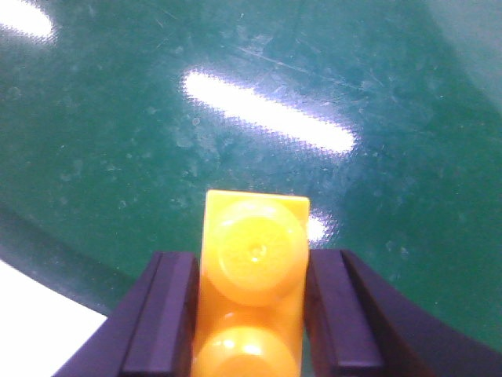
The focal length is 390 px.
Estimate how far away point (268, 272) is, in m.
0.098
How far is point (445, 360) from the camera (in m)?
0.063
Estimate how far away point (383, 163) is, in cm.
36.3
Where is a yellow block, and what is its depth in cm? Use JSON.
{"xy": [255, 243], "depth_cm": 10.0}
